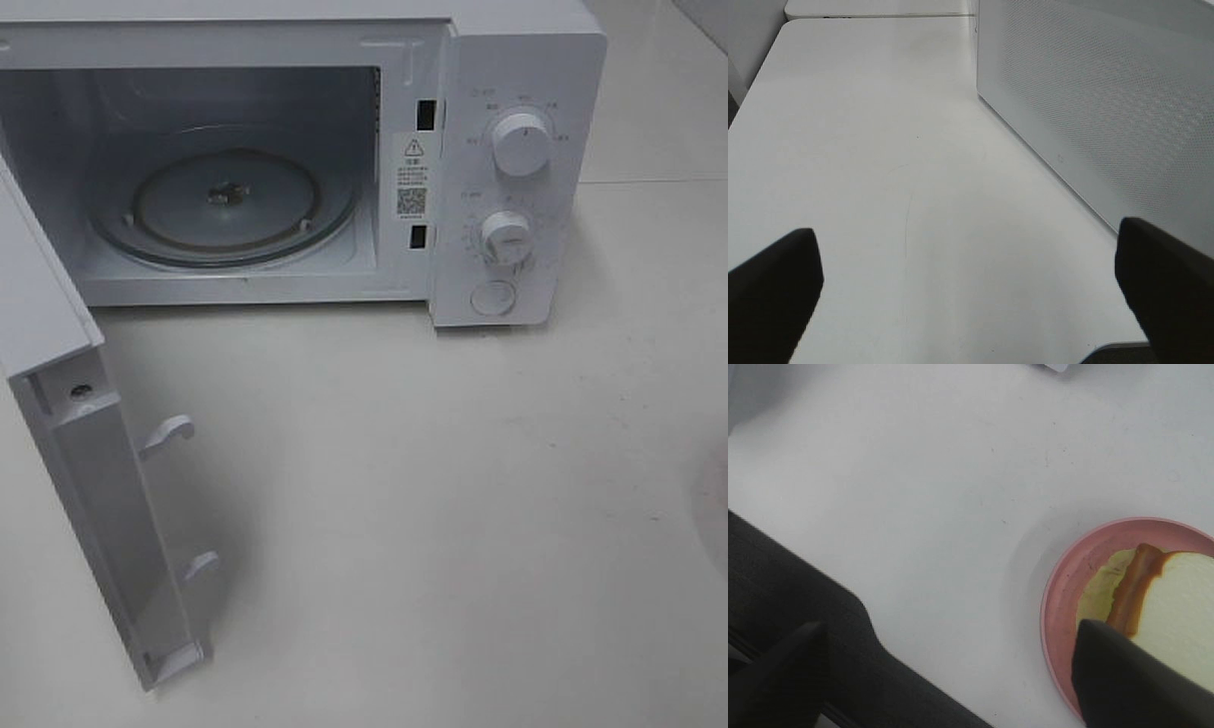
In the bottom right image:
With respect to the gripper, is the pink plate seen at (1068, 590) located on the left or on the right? I'm going with right.
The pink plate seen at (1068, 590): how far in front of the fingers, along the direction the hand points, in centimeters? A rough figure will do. 22 centimeters from the fingertips.
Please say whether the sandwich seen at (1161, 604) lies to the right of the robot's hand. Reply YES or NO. YES
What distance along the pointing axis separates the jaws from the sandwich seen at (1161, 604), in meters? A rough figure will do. About 0.18 meters, forward only.
